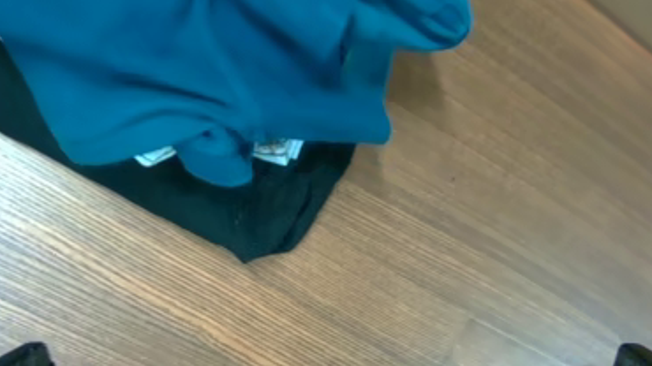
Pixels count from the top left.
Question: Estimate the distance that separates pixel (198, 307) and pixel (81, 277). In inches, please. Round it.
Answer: around 3 inches

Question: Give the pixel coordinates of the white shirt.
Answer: no white shirt in this image

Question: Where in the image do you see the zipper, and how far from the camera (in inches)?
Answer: not in this picture

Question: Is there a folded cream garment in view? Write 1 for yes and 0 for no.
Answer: 0

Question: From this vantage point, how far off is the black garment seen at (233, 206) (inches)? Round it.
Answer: around 13 inches

